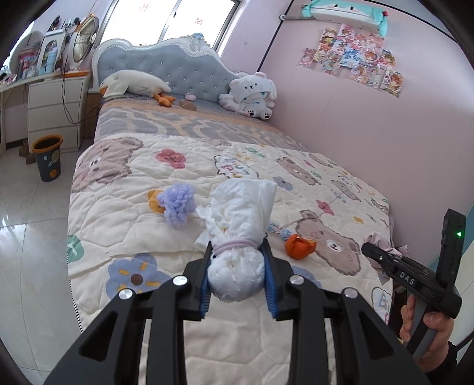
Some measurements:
Query: Put a dot at the midpoint of the purple fluffy ball and the orange peel: is the purple fluffy ball to the dot's left or right?
1. left
2. right
Result: 1.
Query: If someone behind the camera can't find the purple fluffy ball, should I say check to the right or left of the orange peel?
1. right
2. left
Result: 2.
